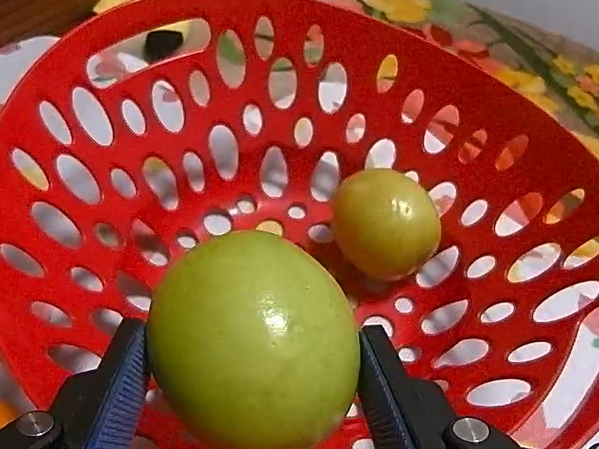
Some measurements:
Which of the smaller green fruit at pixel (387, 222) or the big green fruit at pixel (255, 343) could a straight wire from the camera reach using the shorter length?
the big green fruit
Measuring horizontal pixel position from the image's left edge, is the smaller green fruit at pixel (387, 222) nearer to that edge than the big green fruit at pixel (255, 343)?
no
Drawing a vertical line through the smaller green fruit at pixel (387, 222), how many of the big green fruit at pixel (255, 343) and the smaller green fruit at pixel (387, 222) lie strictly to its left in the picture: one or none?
one
